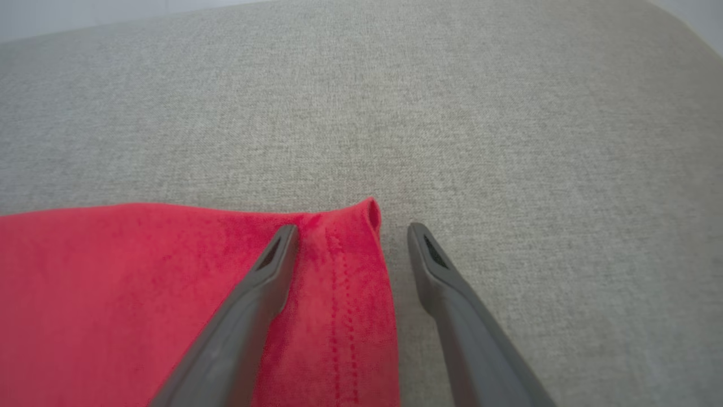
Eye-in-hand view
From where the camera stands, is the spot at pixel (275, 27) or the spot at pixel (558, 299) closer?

spot at pixel (558, 299)

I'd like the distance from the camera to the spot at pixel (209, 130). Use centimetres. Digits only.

13.7

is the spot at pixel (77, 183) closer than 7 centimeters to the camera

no

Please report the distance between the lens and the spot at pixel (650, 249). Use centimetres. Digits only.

11.6

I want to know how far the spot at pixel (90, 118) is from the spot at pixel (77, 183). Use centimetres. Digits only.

4.4

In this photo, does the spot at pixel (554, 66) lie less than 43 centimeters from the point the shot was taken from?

yes

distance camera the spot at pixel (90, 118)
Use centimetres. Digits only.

14.3

